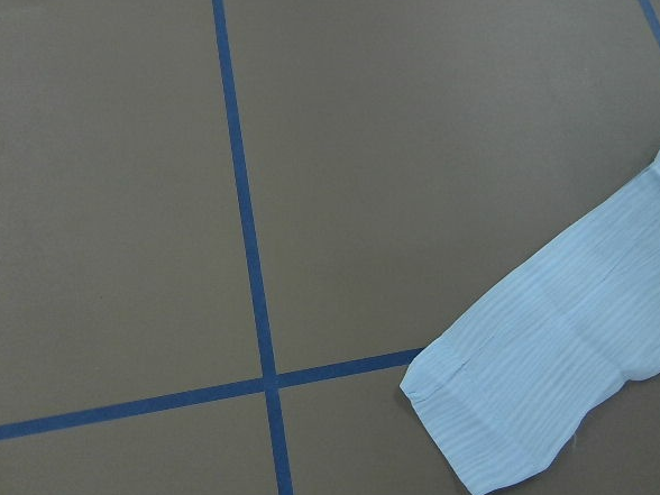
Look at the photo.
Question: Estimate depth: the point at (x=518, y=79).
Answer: 18.1 inches

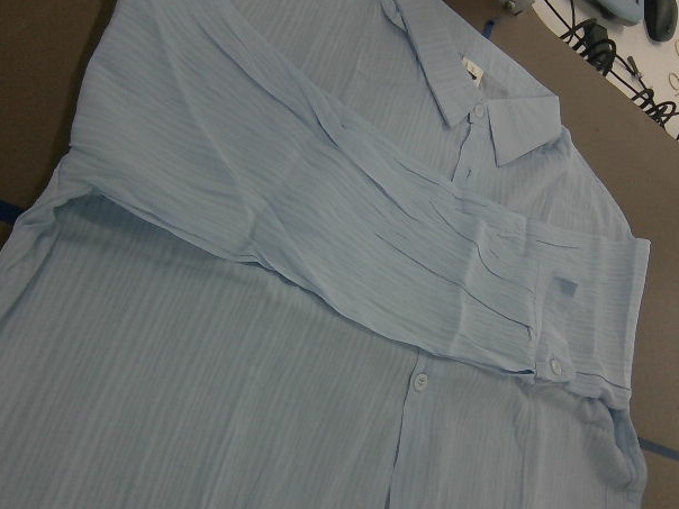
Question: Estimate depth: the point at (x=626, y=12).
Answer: 33.5 inches

